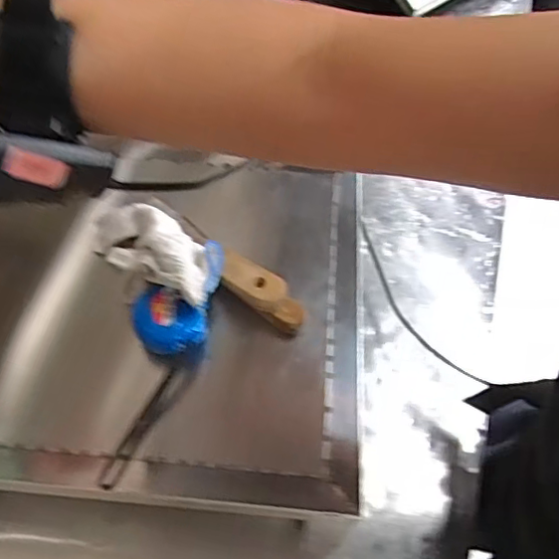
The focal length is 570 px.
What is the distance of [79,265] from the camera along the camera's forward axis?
53.7 cm

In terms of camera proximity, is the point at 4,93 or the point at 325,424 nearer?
the point at 4,93

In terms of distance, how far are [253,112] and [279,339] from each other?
272mm

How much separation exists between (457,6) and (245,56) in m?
0.811

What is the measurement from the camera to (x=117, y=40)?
0.808ft

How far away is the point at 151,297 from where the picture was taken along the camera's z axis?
48.2cm

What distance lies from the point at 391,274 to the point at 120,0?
1.710 ft

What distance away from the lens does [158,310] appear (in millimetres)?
475

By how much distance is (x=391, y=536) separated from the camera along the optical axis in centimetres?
56.3

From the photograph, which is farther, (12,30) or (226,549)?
(226,549)

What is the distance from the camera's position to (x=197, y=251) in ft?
1.610

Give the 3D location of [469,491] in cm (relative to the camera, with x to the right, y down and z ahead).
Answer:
(18.7, 20.6, 58.2)

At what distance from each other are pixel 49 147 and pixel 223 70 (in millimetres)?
88

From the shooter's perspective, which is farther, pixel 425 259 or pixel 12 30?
pixel 425 259

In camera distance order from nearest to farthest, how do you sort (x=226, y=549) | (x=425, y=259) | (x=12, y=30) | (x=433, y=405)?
(x=12, y=30)
(x=226, y=549)
(x=433, y=405)
(x=425, y=259)

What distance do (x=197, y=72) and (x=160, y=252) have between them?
0.236 m

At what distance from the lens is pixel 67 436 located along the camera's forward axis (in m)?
0.459

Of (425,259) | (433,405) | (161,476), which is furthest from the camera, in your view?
(425,259)

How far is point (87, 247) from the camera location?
53.5cm

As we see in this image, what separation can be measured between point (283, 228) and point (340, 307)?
98 millimetres

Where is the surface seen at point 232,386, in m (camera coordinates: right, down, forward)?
(-0.039, 0.087, 0.485)

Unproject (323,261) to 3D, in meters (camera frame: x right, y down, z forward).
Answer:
(0.042, -0.019, 0.544)

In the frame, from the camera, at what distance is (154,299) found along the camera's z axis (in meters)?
0.481
